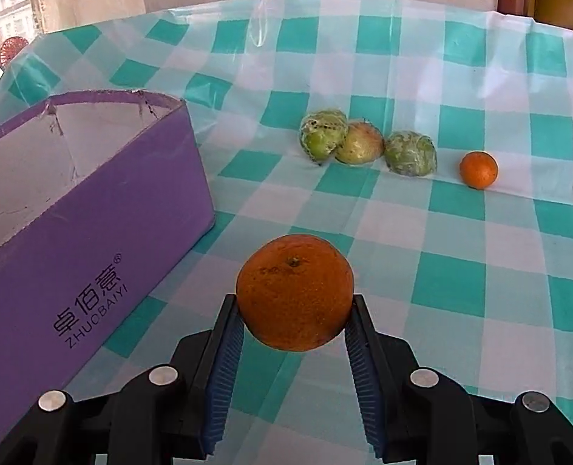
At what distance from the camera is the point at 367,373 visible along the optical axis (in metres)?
0.09

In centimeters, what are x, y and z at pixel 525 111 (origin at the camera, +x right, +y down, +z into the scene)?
(28.6, -14.2, 36.3)

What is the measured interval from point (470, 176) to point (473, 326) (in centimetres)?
17.4

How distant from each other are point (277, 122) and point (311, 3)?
0.599 ft

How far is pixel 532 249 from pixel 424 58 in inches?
10.50

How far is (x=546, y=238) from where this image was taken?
28.8 centimetres

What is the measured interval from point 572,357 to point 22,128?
57.5 cm

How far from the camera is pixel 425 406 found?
2.81 inches

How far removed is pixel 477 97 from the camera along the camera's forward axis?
0.39 metres

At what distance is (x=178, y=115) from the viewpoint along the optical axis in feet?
0.87

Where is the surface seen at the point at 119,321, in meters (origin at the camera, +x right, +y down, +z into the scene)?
(-0.127, 0.069, 0.259)

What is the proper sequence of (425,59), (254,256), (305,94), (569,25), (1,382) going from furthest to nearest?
(569,25), (305,94), (425,59), (1,382), (254,256)

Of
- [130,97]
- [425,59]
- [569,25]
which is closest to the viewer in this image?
[130,97]

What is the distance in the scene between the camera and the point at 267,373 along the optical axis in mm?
227

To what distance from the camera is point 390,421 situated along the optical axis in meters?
0.07

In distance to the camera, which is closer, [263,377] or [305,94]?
[263,377]

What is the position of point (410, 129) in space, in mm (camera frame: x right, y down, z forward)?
(148, -123, 420)

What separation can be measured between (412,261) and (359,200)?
0.297ft

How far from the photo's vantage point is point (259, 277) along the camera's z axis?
10.9 cm

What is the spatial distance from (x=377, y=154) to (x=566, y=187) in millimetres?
224

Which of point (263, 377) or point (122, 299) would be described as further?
point (122, 299)

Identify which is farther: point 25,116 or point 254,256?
point 25,116

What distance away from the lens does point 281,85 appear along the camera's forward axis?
48.4 centimetres
